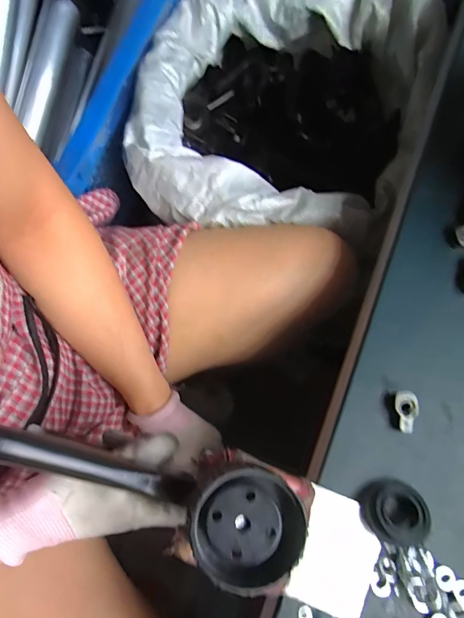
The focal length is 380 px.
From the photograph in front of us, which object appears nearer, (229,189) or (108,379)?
(108,379)

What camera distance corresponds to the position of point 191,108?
60.9 centimetres

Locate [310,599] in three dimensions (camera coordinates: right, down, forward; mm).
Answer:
(53, 196, 223)

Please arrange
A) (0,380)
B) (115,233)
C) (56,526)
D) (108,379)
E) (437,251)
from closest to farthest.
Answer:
1. (56,526)
2. (0,380)
3. (437,251)
4. (108,379)
5. (115,233)

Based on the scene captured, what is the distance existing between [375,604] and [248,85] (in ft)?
2.08

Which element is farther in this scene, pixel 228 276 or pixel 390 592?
pixel 228 276

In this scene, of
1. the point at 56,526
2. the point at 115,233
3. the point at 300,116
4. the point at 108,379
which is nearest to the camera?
the point at 56,526

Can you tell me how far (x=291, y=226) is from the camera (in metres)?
0.42

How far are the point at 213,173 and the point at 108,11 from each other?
423 millimetres

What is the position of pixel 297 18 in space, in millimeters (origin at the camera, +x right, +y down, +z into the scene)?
(79, -351, 560)

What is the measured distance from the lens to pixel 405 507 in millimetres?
259

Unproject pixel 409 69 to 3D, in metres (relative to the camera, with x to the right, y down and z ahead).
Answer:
(0.207, -0.270, 0.522)

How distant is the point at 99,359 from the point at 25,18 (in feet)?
2.12

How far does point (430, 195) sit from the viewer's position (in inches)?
14.24

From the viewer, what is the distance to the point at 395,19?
0.51 m

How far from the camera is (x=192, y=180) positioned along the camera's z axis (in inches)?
17.33

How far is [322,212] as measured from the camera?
0.44 meters

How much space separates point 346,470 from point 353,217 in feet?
0.92

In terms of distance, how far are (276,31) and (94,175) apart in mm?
314

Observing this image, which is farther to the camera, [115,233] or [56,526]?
[115,233]

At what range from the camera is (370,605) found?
0.23 metres

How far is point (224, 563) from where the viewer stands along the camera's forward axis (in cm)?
18.5

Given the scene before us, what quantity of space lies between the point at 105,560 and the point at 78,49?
78.0 cm
